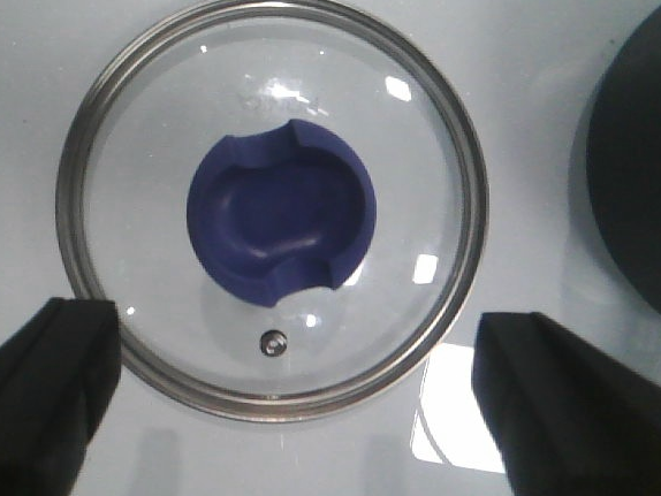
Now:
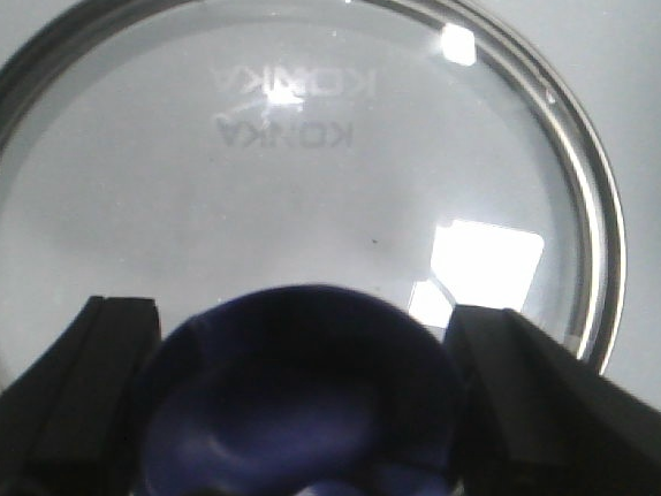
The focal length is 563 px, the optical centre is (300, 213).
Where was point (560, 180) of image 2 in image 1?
[446, 133]
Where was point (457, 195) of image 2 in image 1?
[384, 142]
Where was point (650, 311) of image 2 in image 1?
[516, 220]
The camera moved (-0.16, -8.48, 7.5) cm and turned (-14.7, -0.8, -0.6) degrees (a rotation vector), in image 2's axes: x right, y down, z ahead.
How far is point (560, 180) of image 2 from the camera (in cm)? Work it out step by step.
Same point in image 1: (446, 133)
Lens distortion: small
Corrected for the turn = (446, 133) rotated by (14.7, 0.8, 0.6) degrees = (467, -22)
Disparity in y = -22 - 180 = -202 px
Pixels from centre = -22 - 213 = -235 px
Depth = (focal length · move down - pixels from centre · move ahead) / disparity = (563 · (-8.48) - (-235) · 7.5) / (-202) = (-4774.24 - (-1762.5)) / (-202) = -3011.74 / (-202) = 14.9 cm
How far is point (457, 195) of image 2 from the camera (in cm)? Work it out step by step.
Same point in image 1: (384, 142)
Lens distortion: small
Corrected for the turn = (384, 142) rotated by (14.7, 0.8, 0.6) degrees = (400, -13)
Disparity in y = -13 - 195 = -208 px
Pixels from centre = -13 - 213 = -226 px
Depth = (focal length · move down - pixels from centre · move ahead) / disparity = (563 · (-8.48) - (-226) · 7.5) / (-208) = (-4774.24 - (-1695)) / (-208) = -3079.24 / (-208) = 14.8 cm
